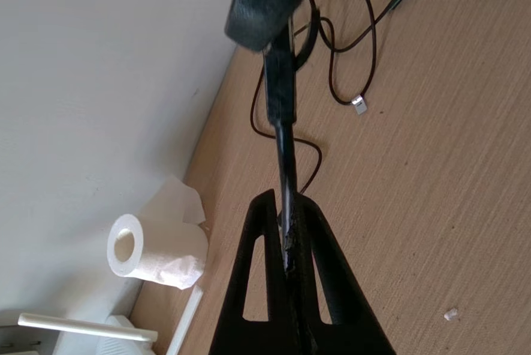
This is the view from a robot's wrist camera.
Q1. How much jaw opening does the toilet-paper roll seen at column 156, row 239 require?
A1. About 110 millimetres

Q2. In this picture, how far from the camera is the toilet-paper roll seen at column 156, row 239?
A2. About 444 millimetres

